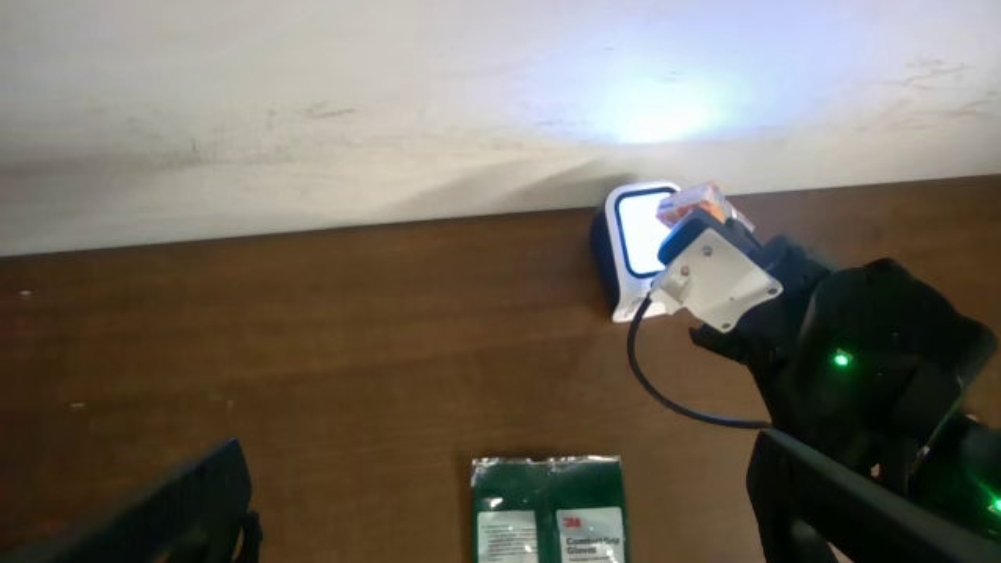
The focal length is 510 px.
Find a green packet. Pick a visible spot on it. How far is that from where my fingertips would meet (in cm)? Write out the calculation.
Where the fingertips would meet: pixel (498, 463), depth ≈ 9.5 cm
Green packet: pixel (551, 518), depth ≈ 44.9 cm
Forward = object depth - fingertip depth = 44.9 - 9.5 = 35.4 cm
Right of the fingertips ≈ 4.3 cm
Down from the fingertips ≈ 17.5 cm
Distance = √(forward² + right² + down²) = √(35.4² + 4.3² + 17.5²) = 39.7 cm
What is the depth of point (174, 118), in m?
0.366
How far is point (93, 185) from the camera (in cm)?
41.7
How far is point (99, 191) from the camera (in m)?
0.427
